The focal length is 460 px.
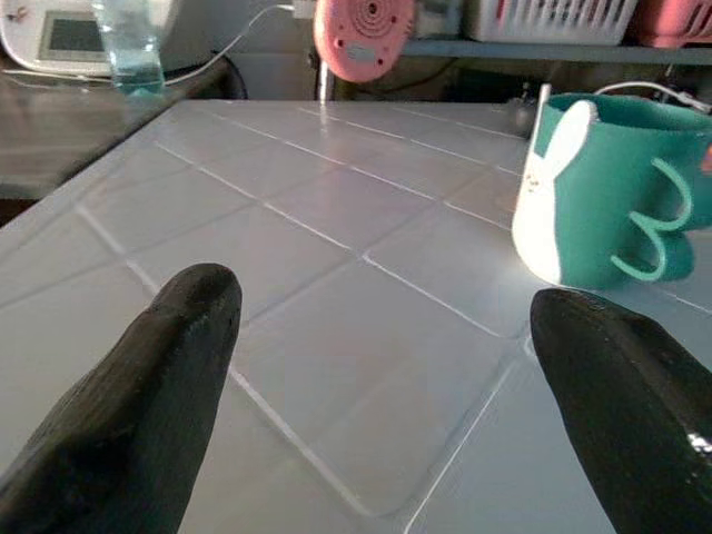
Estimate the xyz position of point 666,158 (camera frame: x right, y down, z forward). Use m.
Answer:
(0.135, -0.048, 0.194)

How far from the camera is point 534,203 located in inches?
9.40

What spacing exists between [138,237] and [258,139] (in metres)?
0.225

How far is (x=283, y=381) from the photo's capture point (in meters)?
0.189

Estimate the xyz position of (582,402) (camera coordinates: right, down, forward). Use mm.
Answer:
(40, 24, 80)

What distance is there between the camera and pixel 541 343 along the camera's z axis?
97 mm

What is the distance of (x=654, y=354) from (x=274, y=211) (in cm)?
28.9

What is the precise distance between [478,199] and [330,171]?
0.436 feet

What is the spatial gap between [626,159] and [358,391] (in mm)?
156

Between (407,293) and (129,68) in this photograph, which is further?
(129,68)

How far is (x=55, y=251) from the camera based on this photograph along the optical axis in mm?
276

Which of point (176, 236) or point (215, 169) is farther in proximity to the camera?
point (215, 169)

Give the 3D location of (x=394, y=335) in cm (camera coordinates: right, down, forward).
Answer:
(1.8, 3.3, 21.7)

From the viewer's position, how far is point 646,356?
0.225 feet

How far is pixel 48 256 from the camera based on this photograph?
272 millimetres

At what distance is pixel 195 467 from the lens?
0.078m

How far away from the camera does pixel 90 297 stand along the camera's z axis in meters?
0.237

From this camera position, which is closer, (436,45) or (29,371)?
(29,371)

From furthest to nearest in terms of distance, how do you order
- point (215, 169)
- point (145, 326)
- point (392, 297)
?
point (215, 169)
point (392, 297)
point (145, 326)

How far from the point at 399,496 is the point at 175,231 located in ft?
0.748

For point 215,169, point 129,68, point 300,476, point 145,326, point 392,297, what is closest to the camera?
point 145,326

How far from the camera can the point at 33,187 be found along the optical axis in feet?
1.228

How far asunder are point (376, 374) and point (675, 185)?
0.523 feet
